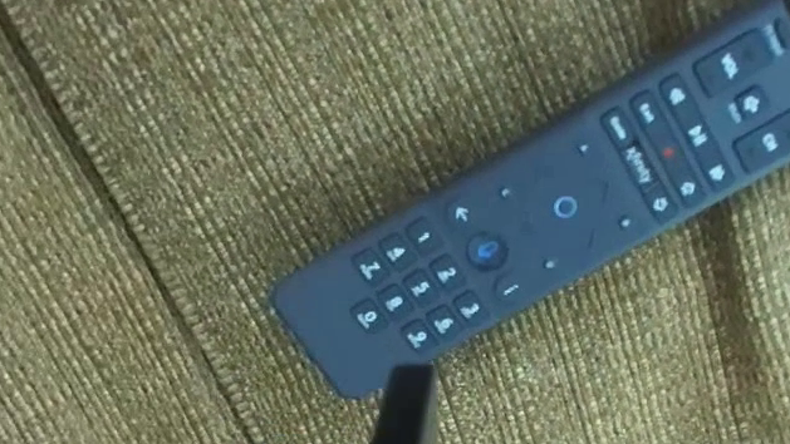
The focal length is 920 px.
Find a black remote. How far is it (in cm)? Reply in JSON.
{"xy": [565, 187], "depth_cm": 26.6}
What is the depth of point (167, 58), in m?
0.273
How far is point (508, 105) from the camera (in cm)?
27.8
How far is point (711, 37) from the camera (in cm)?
25.1
